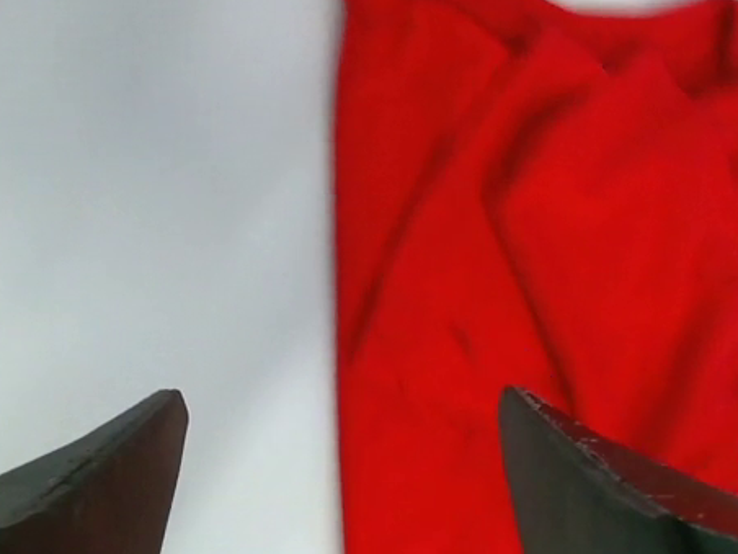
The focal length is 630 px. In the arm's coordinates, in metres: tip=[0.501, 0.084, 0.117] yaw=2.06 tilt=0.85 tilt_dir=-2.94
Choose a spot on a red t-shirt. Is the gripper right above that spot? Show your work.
Red t-shirt: pixel (537, 309)
Going straight down, the gripper lands at: (263, 354)
Gap right in the picture ≈ 0.120 m
Gap up in the picture ≈ 0.014 m
Picture right, in the arm's axes = (cos(yaw), sin(yaw)) = (cos(2.06), sin(2.06)) = (-0.470, 0.883)
Picture up, in the arm's axes = (-sin(yaw), cos(yaw)) = (-0.883, -0.470)
Move = gap right × picture right + gap up × picture up = 0.120 × (-0.470, 0.883) + 0.014 × (-0.883, -0.470) = (-0.069, 0.099) m
New position = tip + move = (0.501, 0.084) + (-0.069, 0.099) = (0.432, 0.183) m
Length of the move = √((-0.069)² + 0.099²) = 0.121 m
Lined up (within 0.02 m)? 0.121 ≥ 0.02, so no
